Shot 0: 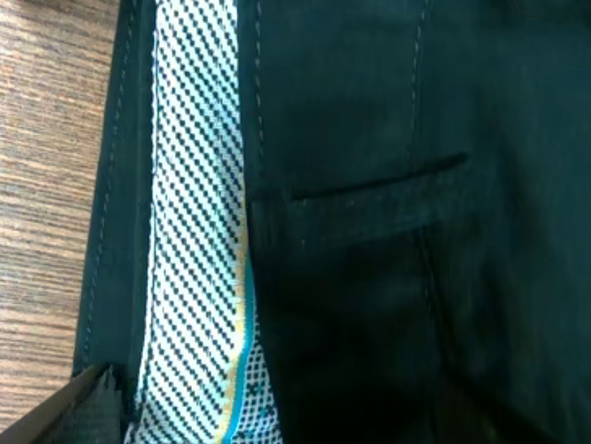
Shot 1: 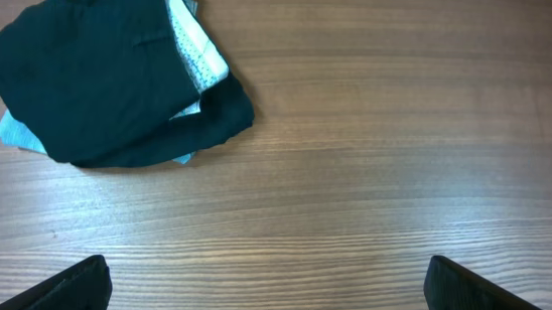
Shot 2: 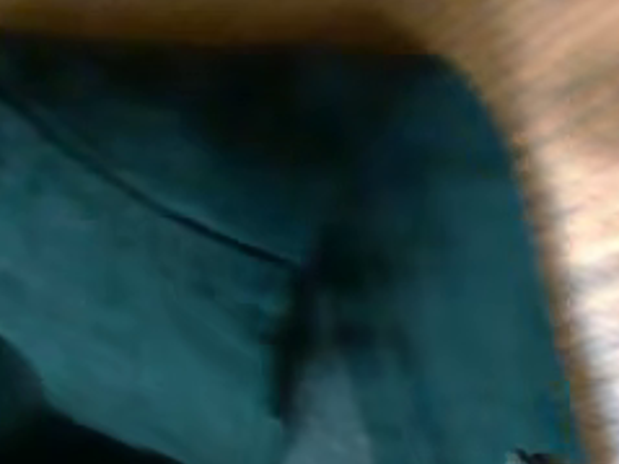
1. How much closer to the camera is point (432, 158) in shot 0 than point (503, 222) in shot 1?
35.2 centimeters
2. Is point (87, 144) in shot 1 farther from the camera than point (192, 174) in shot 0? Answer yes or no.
Yes
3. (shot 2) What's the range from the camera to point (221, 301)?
14.0 centimeters
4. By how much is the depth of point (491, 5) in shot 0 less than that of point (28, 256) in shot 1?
26.7 centimeters
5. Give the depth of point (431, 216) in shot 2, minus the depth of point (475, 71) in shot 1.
-41.6 centimeters
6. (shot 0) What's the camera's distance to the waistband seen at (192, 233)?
9.5 centimeters
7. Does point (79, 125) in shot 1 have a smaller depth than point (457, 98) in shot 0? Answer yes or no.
No
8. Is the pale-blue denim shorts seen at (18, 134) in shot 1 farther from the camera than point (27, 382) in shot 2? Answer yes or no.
Yes
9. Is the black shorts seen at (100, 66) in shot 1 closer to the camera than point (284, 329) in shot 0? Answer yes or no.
No
